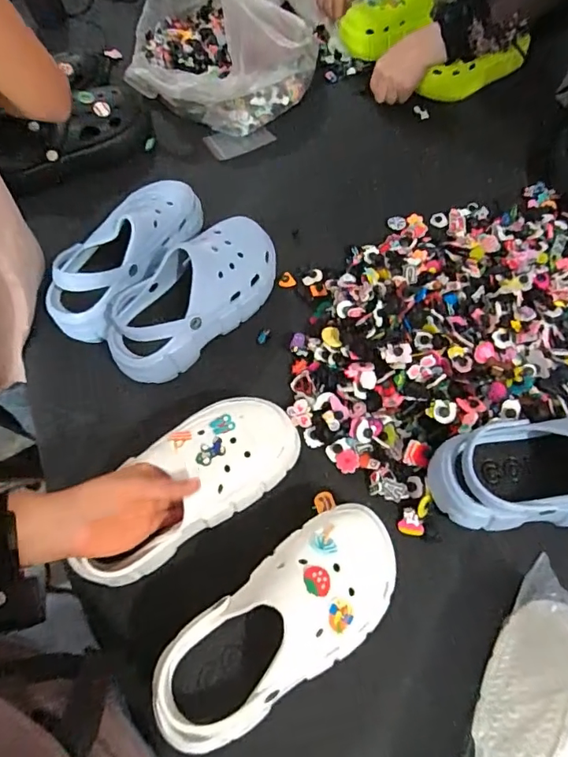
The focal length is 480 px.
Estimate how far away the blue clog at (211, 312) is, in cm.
61.8
